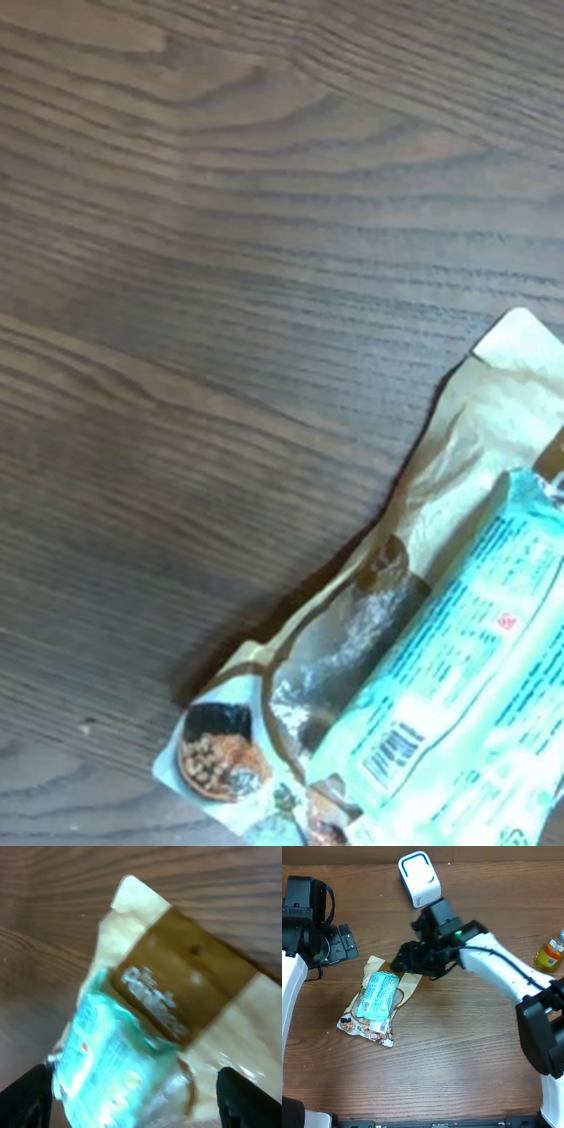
Input: Is the blurred pouch at 168,1018 on the left or right of the gripper as seen in the photo?
Output: right
Input: Quick one: depth of the blurred pouch at 168,1018?
Output: 15 centimeters
